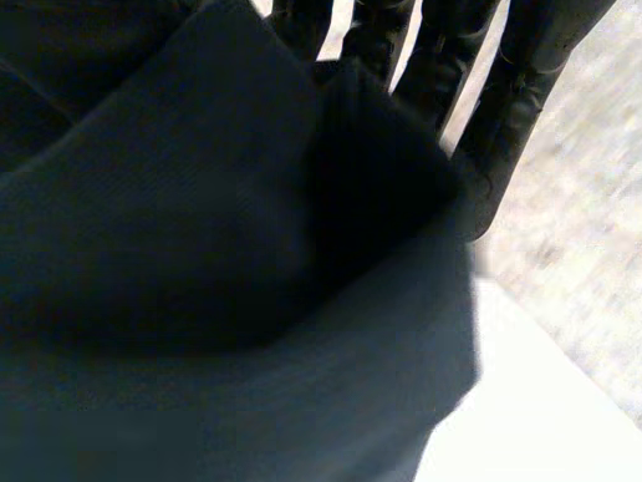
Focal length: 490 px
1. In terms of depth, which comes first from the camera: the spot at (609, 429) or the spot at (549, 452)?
the spot at (549, 452)
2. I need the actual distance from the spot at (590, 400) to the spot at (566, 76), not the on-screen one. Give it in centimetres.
~35.5 cm
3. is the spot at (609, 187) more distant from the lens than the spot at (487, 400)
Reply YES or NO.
YES
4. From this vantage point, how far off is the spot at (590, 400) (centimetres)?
~51.7 cm
